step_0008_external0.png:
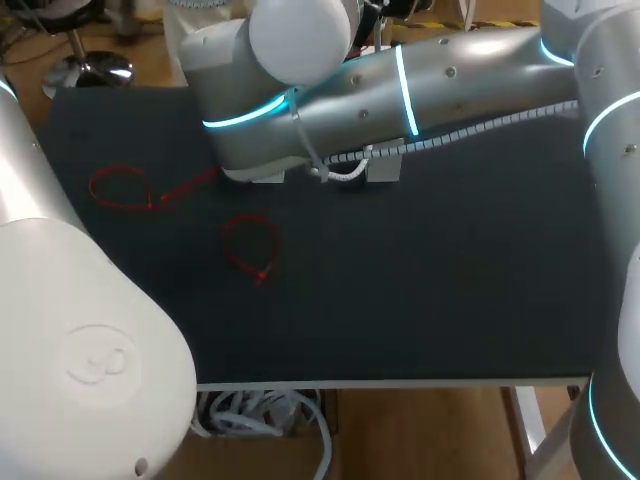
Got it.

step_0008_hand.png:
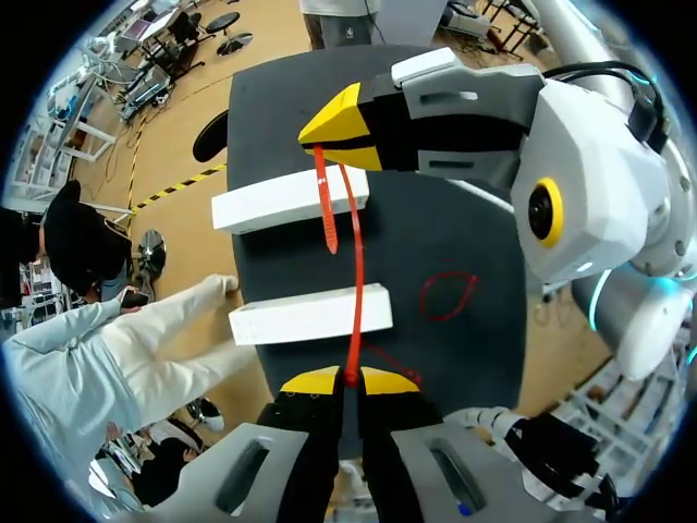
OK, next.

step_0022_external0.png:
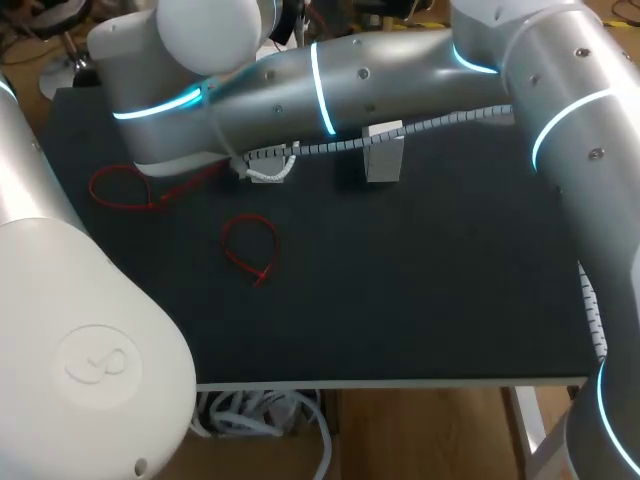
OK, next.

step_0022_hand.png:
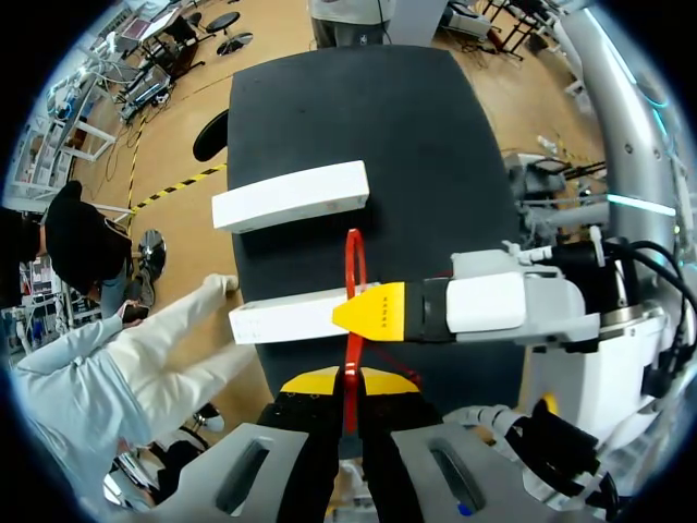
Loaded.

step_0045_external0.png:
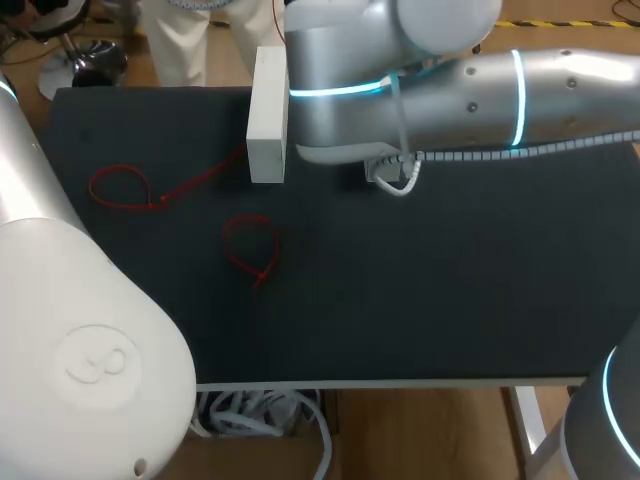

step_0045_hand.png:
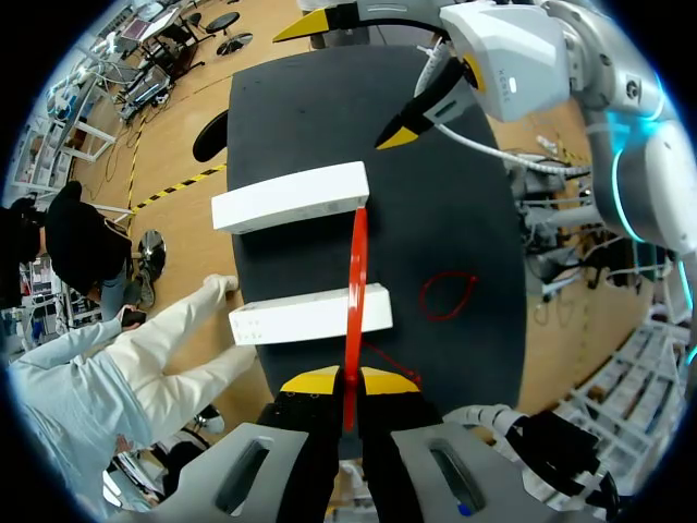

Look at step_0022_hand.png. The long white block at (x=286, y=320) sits 36.0 cm from the camera.
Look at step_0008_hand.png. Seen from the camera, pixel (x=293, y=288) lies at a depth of 46.9 cm.
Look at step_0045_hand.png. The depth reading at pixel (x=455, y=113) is 15.9 cm.
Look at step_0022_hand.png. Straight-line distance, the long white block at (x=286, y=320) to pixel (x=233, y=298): 109.7 cm.
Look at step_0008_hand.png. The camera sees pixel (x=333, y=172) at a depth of 35.3 cm.
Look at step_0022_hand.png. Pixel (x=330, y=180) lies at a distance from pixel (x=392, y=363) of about 39.8 cm.
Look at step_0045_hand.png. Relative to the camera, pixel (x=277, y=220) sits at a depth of 41.4 cm.
